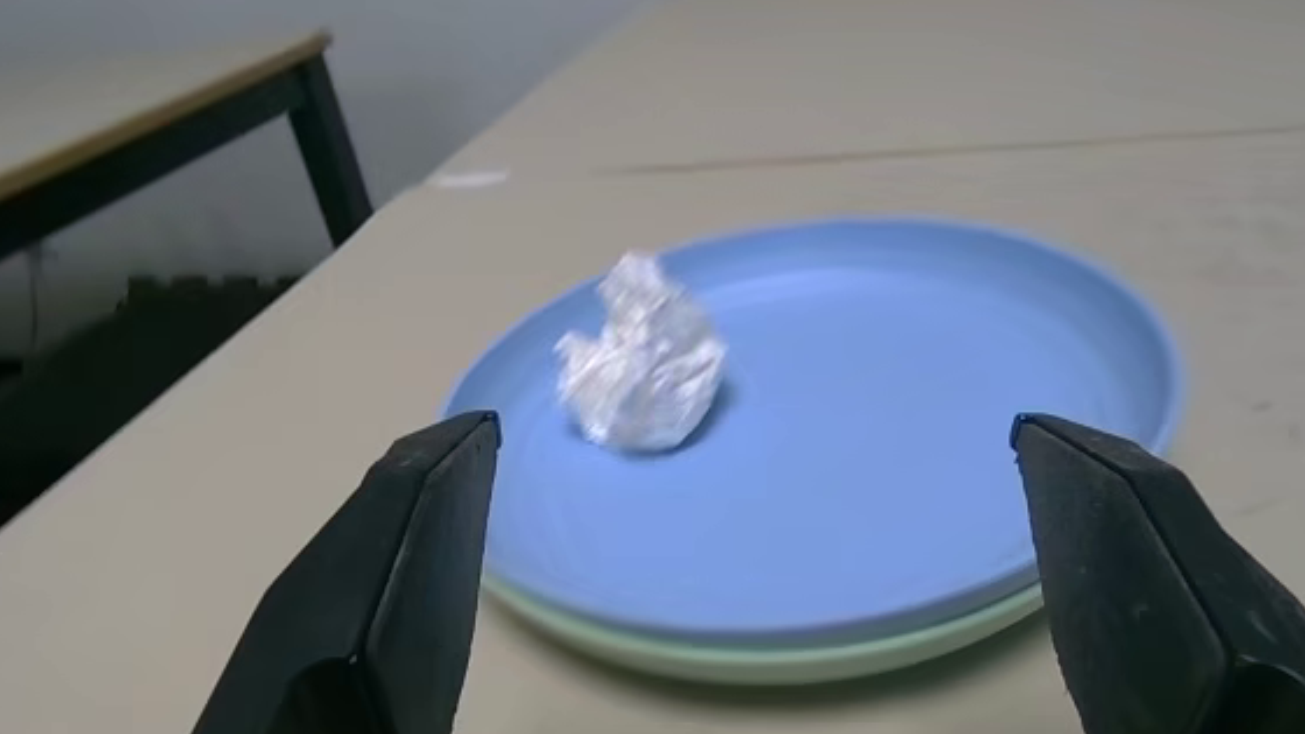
right or left: to end up in the horizontal centre of the frame, which way does the light blue plate at (877, 425) move?
Options: left | right
Answer: left
Left or right: which way does the light blue plate at (877, 425) travel to reach the crumpled white tissue wad in this shot?
Options: right | left
Answer: left
Suppose the light blue plate at (877, 425) doesn't move. Would the pale green plate at (763, 660) have to travel farther from the camera or closer to the camera to reach it?
Options: closer | farther
Answer: farther
The crumpled white tissue wad remains still. In the picture, must the pale green plate at (763, 660) travel down or up to get to it?
Options: down | up
Answer: up
